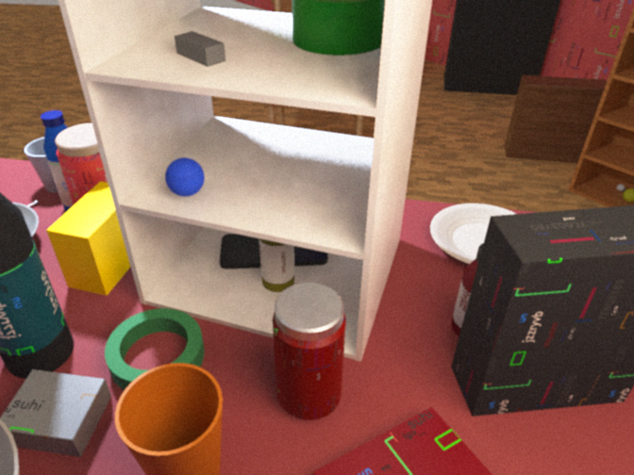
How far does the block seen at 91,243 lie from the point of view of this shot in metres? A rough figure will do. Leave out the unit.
0.62

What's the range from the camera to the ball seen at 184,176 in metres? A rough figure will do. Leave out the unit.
0.55

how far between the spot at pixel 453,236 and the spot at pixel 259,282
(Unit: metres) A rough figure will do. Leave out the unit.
0.29

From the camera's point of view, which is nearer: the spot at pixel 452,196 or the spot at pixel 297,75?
spot at pixel 297,75

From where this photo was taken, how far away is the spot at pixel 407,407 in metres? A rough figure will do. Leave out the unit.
0.55

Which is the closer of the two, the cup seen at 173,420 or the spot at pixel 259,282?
cup seen at 173,420

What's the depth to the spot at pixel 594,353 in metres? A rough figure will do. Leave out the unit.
0.51

